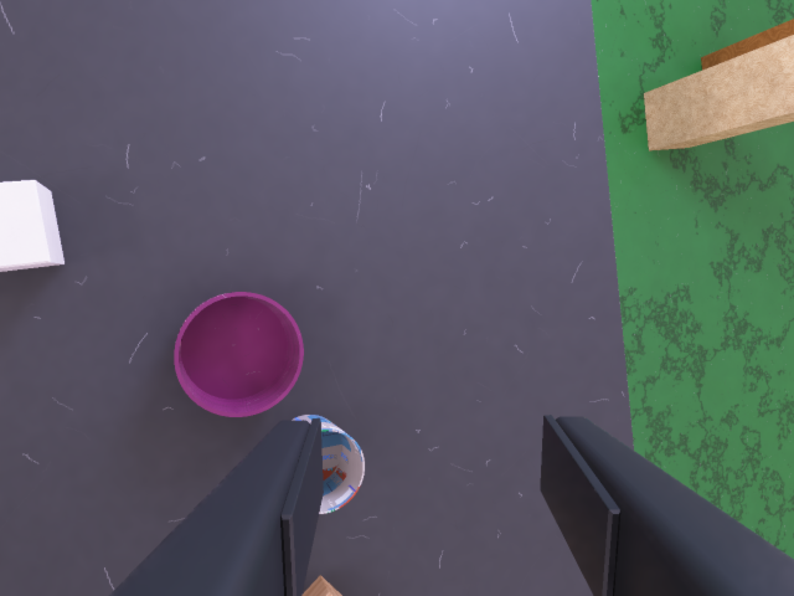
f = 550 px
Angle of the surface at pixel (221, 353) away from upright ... 90 deg
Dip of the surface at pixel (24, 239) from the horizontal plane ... 0 deg
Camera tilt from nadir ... 22 deg
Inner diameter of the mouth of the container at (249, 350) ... 7.5 centimeters
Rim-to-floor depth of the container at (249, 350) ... 3.6 centimeters
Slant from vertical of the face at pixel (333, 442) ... 89 deg
